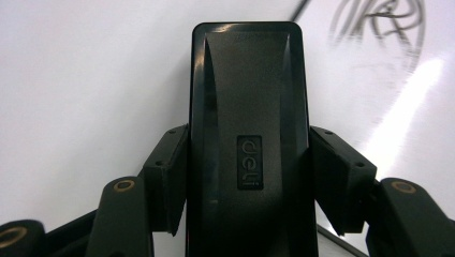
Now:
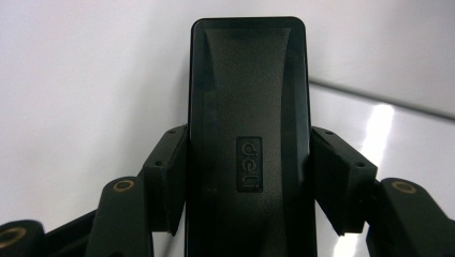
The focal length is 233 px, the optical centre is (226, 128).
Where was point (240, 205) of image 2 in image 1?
moved
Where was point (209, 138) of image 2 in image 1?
moved
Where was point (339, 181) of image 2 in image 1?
on the gripper
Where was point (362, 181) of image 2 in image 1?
on the gripper
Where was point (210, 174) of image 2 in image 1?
moved
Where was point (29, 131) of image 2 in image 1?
out of view
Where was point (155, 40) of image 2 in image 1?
out of view
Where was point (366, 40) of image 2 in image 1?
out of view
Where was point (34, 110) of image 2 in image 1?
out of view
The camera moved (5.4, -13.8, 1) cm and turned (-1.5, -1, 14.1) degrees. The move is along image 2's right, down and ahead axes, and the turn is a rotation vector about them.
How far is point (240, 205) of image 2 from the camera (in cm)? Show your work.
Match in image 1: it moved, so can't triangulate
Estimated depth ≈ 7.7 cm
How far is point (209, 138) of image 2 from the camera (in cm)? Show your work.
Match in image 1: it moved, so can't triangulate
Estimated depth ≈ 8.2 cm
